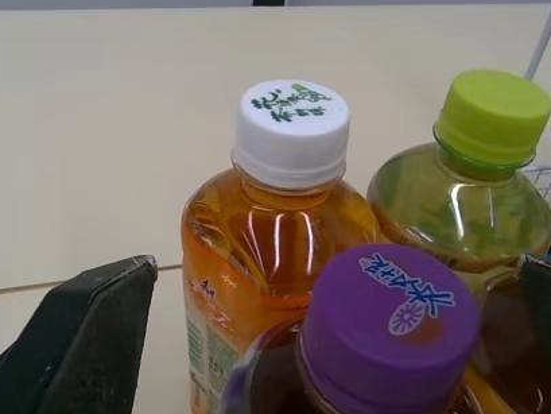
How far does the spot at (315, 105) lie from the point of view of this shot (mm)?
about 136 mm

How far from the camera would you say the spot at (299, 173) is (mm)?
about 133 mm

From the camera, how far is the spot at (411, 305) (mm)?
about 84 mm

From this vantage point, how far off is the spot at (104, 300) (mm)?
about 77 mm

What depth would a depth sensor at the camera report for the spot at (388, 335) (mm)?
about 79 mm

